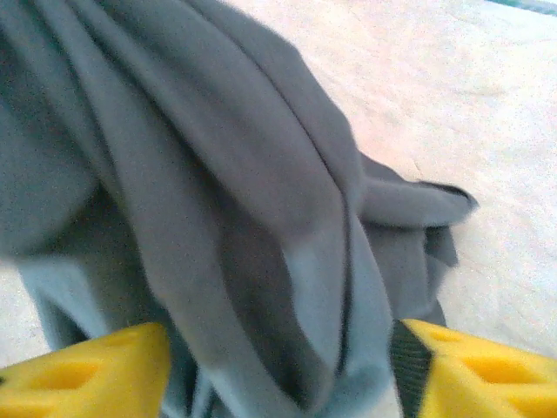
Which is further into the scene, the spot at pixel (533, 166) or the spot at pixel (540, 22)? I'd go with the spot at pixel (540, 22).
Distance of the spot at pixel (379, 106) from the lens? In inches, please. The spot at pixel (379, 106) sits about 14.8 inches away.
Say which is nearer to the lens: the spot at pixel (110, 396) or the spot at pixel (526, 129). Closer: the spot at pixel (110, 396)
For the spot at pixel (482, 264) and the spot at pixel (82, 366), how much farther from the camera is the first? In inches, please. Around 7.9 inches, I think.
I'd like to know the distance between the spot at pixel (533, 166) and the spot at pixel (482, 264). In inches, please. 4.3 inches
